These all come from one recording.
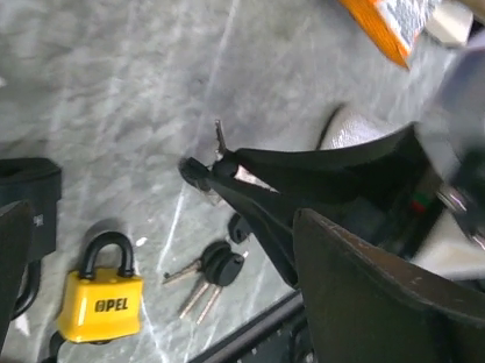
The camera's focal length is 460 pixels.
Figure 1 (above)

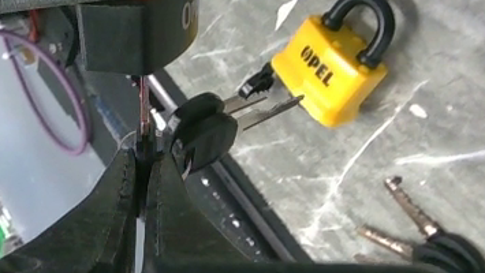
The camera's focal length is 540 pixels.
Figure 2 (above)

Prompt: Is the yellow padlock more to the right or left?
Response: Right

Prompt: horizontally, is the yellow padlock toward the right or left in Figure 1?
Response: Left

